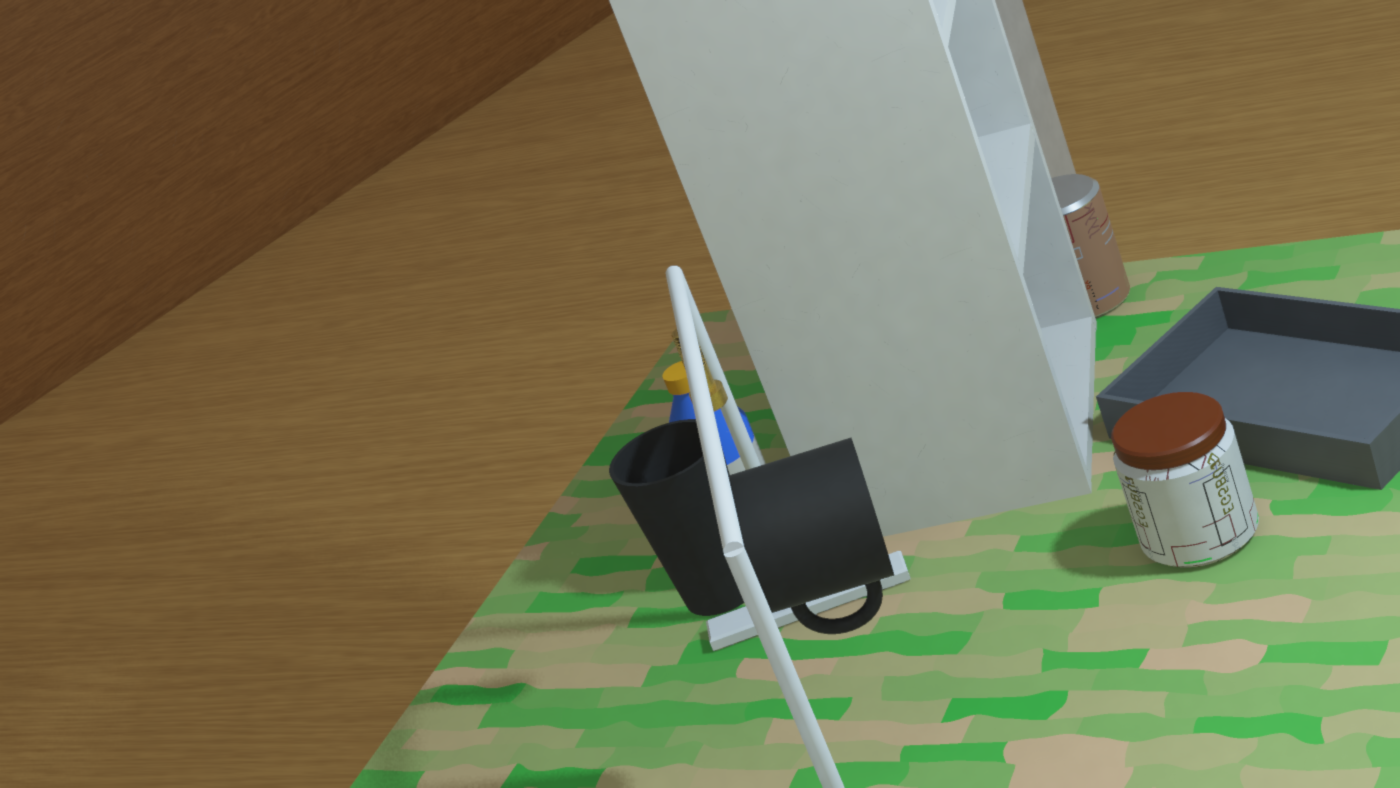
- Between the mug at pixel <813, 533> and the tray at pixel <1284, 381>, which is at greater depth?
- The tray.
- I need the width of the jar.
- 0.08 meters.
- Need to know how long the jar is before moving on.
- 0.12 meters.
- What is the distance between the mug at pixel <813, 533> and the tray at pixel <1284, 381>, measured point to point?
- 0.60 meters.
